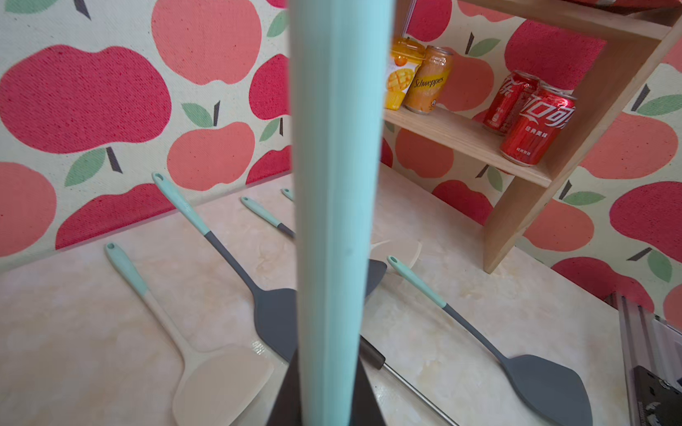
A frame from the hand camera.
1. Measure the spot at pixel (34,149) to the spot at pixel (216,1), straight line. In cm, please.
Roughly 30.6 centimetres
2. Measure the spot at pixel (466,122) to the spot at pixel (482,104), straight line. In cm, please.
Roughly 12.1 centimetres
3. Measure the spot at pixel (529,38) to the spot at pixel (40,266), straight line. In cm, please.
Roughly 95.0 centimetres
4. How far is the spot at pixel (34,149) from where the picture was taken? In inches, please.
Roughly 12.3 inches
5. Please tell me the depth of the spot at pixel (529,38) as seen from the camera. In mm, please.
Roughly 607 millimetres
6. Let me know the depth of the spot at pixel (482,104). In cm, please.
Roughly 70.3 centimetres
